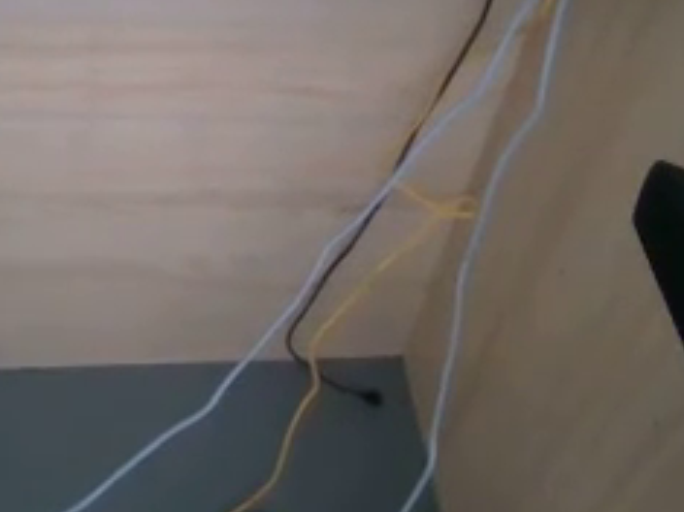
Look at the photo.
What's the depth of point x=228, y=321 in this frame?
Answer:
118.1 cm.
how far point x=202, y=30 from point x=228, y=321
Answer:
42.8 cm.
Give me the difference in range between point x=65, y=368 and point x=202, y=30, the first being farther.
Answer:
33.7 cm.
